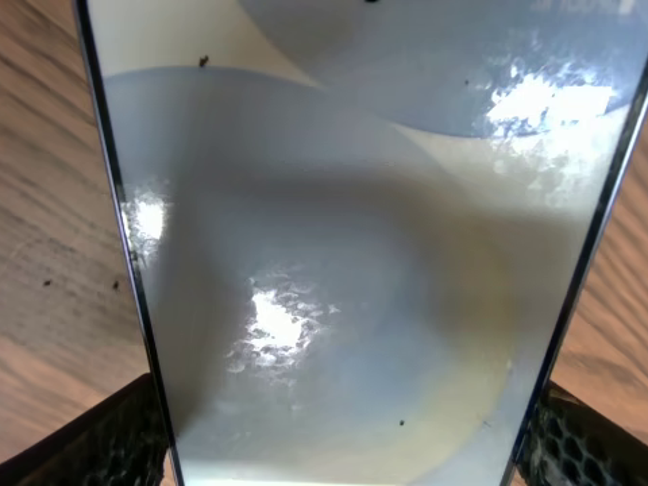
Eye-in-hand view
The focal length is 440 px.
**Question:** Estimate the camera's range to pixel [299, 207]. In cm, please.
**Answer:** 6.5 cm.

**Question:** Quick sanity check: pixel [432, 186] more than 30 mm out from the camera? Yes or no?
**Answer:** Yes.

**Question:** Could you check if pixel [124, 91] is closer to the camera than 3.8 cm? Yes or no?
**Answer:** No.

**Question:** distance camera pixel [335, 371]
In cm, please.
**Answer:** 7.8 cm.

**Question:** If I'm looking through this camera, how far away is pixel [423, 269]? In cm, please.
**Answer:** 6.8 cm.

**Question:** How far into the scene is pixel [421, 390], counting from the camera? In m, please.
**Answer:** 0.078 m.

